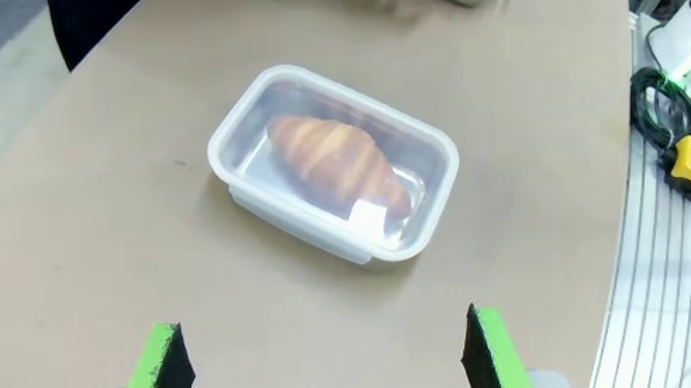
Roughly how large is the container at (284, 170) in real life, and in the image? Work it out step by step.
Actual size ≈ 20.6 cm
Edges: (226, 117), (440, 217)
Apparent size = √((440 − 226)² + (217 − 117)²) = 236 px
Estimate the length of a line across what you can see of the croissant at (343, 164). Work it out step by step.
Actual size ≈ 7.9 cm
Edges: (308, 192), (374, 141)
Apparent size = √((374 − 308)² + (192 − 141)²) = 83 px
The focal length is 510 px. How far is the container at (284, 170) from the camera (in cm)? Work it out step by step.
Distance = focal length × actual size ÷ apparent size = 510 × 20.6 ÷ 236 = 44.5 cm
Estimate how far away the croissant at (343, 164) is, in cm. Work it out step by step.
Distance = focal length × actual size ÷ apparent size = 510 × 7.9 ÷ 83 = 48.5 cm
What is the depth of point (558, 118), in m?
0.56
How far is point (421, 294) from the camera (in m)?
0.43
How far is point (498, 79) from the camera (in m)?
0.57
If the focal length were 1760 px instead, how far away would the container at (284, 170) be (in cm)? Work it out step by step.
Distance = focal length × actual size ÷ apparent size = 1760 × 20.6 ÷ 236 = 153.6 cm
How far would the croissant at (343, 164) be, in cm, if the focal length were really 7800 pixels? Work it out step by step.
Distance = focal length × actual size ÷ apparent size = 7800 × 7.9 ÷ 83 = 742.4 cm
